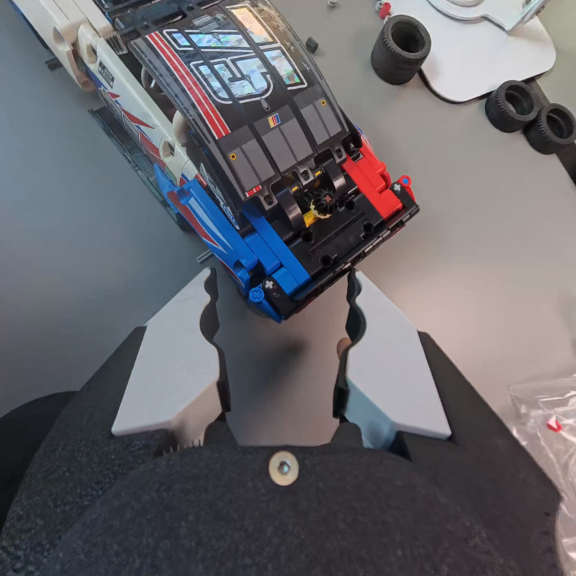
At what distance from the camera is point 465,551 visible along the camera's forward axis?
40 mm

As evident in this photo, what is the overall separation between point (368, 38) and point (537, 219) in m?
0.221

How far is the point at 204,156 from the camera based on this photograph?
11.9 cm

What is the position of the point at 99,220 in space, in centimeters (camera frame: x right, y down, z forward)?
(-12.1, -4.3, 16.1)

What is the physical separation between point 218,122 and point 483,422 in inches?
5.64

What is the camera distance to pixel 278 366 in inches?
6.59

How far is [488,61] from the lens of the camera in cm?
24.6

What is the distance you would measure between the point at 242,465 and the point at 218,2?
0.637ft

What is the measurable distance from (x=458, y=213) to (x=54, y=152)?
30.1 centimetres

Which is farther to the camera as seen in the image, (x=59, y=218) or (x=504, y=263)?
(x=504, y=263)

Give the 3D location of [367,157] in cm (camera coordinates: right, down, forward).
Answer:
(4.6, -7.6, 14.8)

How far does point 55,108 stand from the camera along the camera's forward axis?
16.7 cm

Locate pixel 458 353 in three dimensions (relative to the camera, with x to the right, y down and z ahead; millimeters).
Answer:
(130, 50, 194)

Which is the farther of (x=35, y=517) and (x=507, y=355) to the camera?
(x=507, y=355)

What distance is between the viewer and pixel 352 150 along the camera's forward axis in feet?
0.485

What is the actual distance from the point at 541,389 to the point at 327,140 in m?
0.244

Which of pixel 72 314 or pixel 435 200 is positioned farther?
pixel 435 200

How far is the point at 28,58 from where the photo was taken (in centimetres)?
16.9

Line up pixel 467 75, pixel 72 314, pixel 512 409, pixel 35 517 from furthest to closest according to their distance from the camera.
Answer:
pixel 467 75 > pixel 512 409 > pixel 72 314 > pixel 35 517

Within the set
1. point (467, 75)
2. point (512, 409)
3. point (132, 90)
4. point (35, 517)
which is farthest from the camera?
point (467, 75)

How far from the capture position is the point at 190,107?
11.3cm

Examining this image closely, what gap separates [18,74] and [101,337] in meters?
0.184

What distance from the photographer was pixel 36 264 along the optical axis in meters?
0.150
